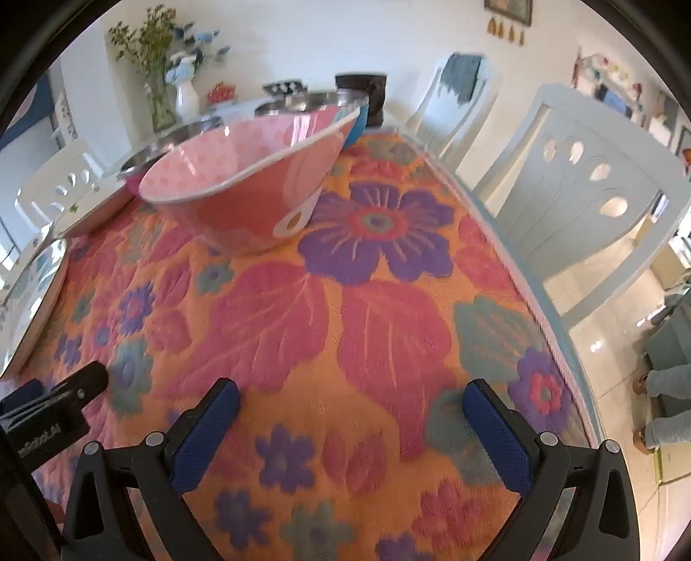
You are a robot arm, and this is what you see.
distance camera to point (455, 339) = 12 cm.
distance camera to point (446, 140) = 54 cm.
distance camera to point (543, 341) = 11 cm.
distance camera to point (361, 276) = 14 cm.
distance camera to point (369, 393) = 11 cm.
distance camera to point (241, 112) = 50 cm.
